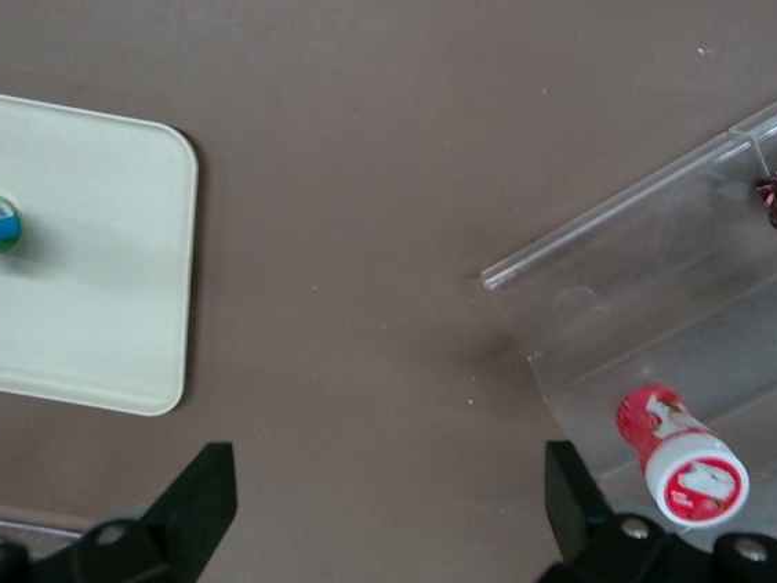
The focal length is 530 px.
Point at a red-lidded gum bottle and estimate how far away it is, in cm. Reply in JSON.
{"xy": [681, 456], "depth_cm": 30.6}
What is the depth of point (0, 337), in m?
0.484
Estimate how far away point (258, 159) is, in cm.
43.9
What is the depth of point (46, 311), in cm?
47.6
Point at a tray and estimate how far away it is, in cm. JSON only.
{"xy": [104, 290], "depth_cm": 47.0}
